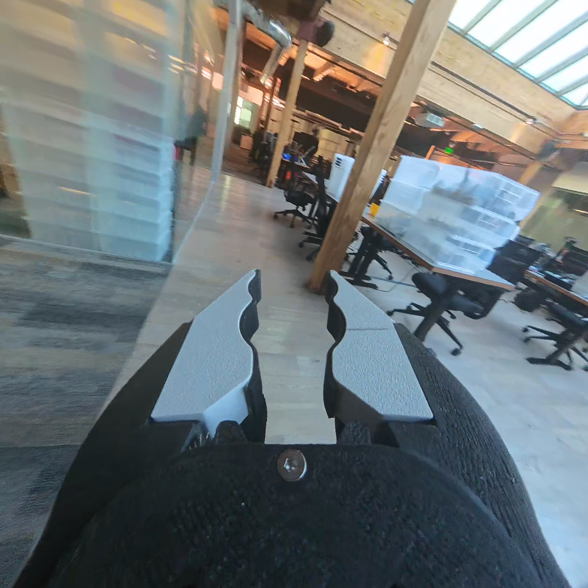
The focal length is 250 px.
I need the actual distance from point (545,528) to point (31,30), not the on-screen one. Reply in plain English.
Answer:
A string stretched from point (545,528) to point (31,30) would measure 3.51m.
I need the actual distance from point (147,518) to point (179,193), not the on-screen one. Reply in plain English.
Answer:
A string stretched from point (147,518) to point (179,193) would measure 3.12m.
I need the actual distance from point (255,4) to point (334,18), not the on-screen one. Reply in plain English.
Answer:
A string stretched from point (255,4) to point (334,18) would measure 1.66m.
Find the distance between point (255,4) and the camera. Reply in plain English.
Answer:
From the lens, point (255,4) is about 4.17m away.
